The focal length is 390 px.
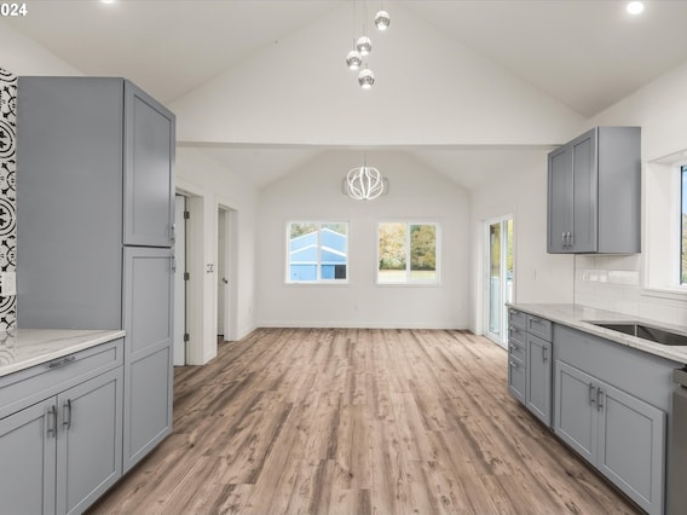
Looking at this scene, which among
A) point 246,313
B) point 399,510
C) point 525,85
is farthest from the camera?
point 246,313

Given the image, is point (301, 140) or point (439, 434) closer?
point (439, 434)

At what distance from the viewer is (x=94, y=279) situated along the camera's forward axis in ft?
7.44

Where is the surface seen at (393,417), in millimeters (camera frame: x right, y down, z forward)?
(430, 1360, 3284)

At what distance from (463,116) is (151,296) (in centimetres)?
306

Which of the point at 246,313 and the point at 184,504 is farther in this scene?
the point at 246,313

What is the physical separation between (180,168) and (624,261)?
173 inches

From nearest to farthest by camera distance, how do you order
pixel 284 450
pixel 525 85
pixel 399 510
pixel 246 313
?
pixel 399 510 → pixel 284 450 → pixel 525 85 → pixel 246 313

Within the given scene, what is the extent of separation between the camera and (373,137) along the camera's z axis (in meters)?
3.67

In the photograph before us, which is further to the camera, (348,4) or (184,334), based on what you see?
(184,334)

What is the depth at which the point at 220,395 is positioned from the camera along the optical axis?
151 inches

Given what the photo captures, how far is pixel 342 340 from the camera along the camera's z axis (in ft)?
20.9

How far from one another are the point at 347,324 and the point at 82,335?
5.58 metres

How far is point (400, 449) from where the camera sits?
9.00 feet

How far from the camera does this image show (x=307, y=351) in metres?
5.65

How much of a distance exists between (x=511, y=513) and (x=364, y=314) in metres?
5.42

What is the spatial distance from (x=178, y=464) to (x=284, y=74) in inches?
131

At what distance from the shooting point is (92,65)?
293 centimetres

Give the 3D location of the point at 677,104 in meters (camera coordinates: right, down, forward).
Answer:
(2.32, -1.06, 2.60)

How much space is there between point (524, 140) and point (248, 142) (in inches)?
103

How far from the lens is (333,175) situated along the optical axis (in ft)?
24.3

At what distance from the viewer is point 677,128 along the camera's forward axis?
2580 millimetres

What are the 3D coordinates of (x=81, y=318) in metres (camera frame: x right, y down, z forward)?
(-1.49, 0.35, 2.28)
